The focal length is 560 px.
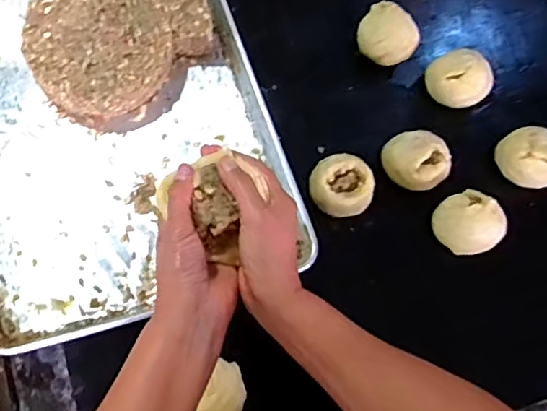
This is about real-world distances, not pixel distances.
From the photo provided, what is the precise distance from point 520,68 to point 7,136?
2.368 ft

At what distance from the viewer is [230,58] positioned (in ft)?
2.555

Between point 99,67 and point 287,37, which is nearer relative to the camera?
point 99,67

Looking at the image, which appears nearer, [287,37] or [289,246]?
[289,246]

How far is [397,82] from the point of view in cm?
82.2

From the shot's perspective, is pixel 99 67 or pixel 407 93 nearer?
pixel 99 67

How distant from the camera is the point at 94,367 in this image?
653mm

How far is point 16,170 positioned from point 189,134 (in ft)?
0.774

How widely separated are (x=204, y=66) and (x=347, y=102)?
8.25 inches

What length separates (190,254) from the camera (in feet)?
1.440

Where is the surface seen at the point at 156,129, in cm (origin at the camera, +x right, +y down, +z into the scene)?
(-16.1, -10.5, 75.1)

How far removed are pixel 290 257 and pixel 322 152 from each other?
0.334m

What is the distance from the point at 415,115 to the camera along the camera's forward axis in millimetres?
814

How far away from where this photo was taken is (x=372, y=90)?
823mm

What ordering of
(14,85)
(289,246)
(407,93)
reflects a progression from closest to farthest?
(289,246) < (14,85) < (407,93)

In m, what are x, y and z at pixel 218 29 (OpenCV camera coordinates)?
(-0.079, -0.249, 0.780)

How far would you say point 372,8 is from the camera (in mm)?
790

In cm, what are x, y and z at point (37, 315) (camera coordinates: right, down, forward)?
(-28.3, 13.2, 64.3)

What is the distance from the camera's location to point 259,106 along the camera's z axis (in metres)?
0.740

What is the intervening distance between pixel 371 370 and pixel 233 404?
26.9cm

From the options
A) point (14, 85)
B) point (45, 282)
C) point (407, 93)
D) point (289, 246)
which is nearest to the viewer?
point (289, 246)

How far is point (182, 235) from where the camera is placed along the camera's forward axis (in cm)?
44.9

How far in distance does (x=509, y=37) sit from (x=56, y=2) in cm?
64.3
